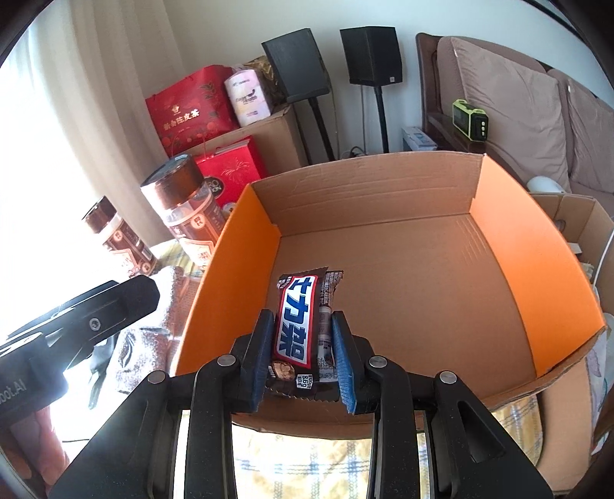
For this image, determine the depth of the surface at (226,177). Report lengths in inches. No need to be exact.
22 in
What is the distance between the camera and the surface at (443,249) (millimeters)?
236 mm
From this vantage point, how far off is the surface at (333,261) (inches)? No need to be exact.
11 in
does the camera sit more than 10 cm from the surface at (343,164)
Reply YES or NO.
YES
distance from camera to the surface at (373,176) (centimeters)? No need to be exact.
26 cm
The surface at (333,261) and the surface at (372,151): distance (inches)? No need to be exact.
32 in
